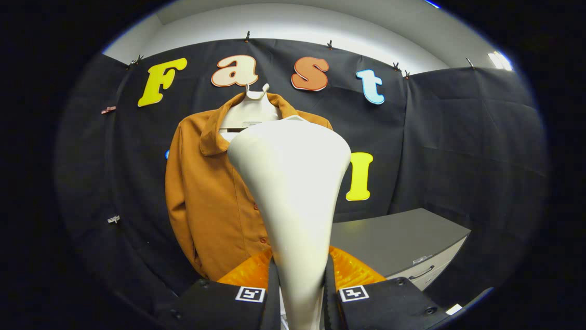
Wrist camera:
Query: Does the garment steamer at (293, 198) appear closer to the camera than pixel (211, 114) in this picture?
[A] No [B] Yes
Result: [B] Yes
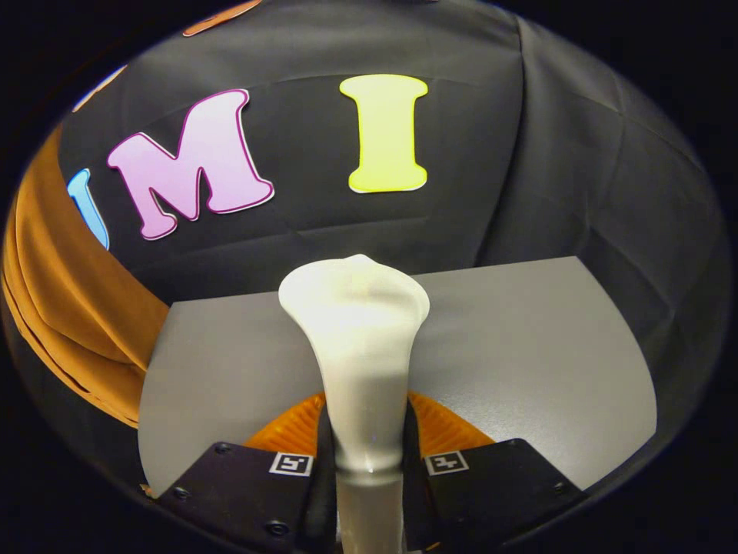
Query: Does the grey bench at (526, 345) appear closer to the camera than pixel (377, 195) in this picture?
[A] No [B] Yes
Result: [B] Yes
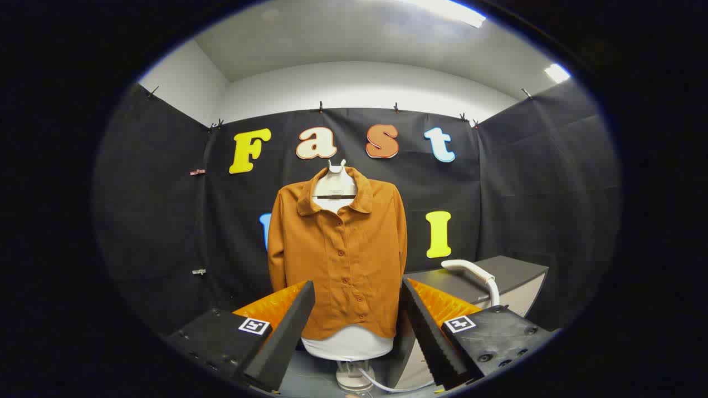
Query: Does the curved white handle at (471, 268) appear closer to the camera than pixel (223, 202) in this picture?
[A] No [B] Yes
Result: [B] Yes
